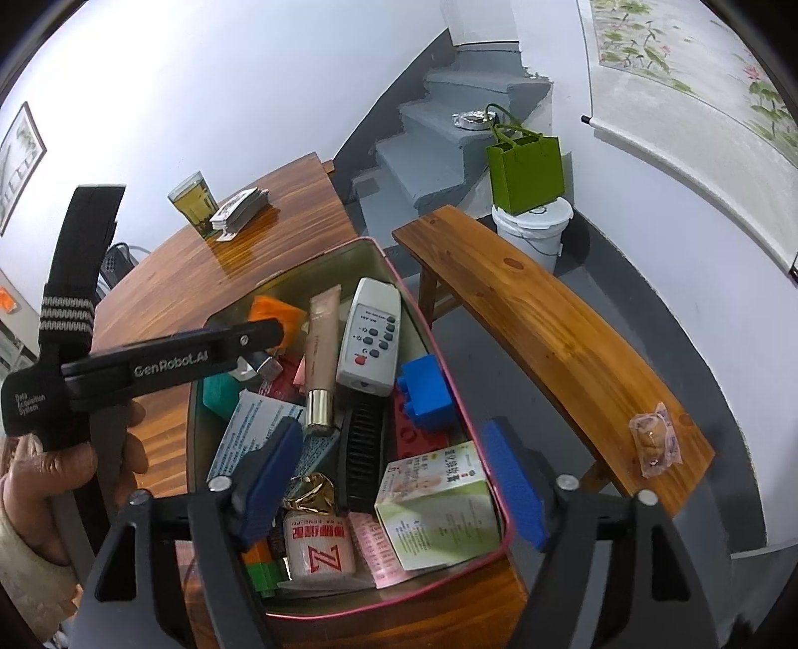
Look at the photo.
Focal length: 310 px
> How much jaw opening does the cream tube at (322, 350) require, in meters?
approx. 0.023 meters
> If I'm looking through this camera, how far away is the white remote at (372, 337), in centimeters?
approx. 20.8 centimeters
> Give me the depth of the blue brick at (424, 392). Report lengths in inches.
approx. 5.9 inches
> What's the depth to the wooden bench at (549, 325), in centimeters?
approx. 56.3 centimeters
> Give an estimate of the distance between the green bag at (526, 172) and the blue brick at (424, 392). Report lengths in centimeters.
approx. 103.6 centimeters
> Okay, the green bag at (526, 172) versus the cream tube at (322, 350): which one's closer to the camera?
the cream tube
